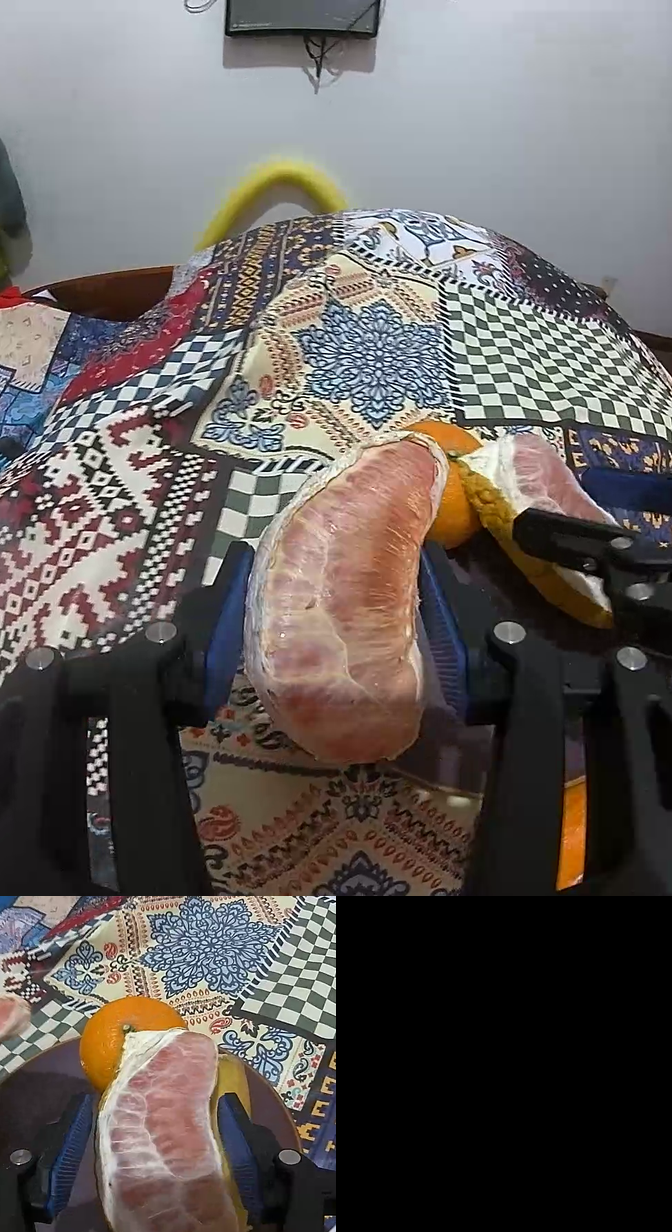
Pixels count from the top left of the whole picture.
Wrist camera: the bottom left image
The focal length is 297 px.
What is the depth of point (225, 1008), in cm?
21.9
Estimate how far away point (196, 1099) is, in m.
0.119
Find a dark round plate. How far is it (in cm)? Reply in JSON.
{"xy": [17, 1103], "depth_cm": 17.5}
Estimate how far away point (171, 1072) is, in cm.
12.9
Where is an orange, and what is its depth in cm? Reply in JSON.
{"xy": [109, 1037], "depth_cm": 16.0}
